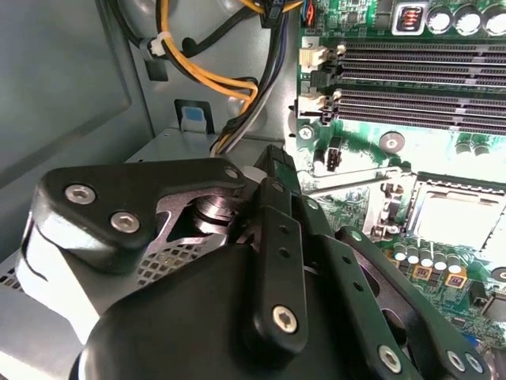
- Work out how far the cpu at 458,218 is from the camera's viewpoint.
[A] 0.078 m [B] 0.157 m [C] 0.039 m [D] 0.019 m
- B
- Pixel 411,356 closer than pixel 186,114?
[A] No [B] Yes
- B
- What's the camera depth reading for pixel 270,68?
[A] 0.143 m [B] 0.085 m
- A
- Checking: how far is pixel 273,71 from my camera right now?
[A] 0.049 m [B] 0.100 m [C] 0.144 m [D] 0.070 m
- C
